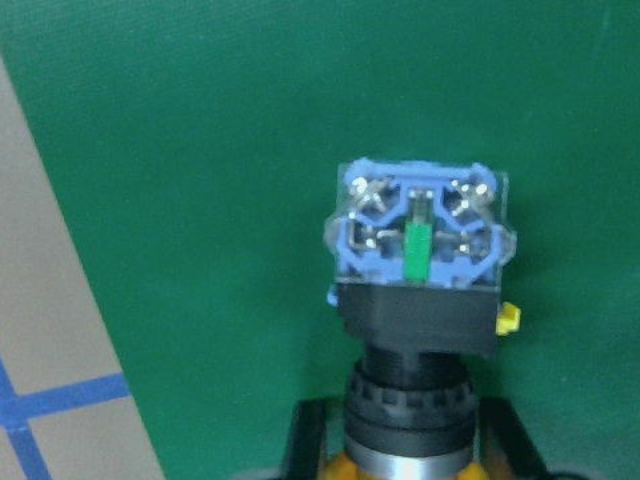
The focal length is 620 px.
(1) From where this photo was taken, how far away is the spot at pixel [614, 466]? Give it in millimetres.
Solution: 157
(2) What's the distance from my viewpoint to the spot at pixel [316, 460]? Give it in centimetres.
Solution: 13.0
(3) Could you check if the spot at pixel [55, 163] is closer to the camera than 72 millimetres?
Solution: No
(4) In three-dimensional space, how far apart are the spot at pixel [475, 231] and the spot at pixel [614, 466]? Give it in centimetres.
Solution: 8.0
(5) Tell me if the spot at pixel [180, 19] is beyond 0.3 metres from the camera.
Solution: No
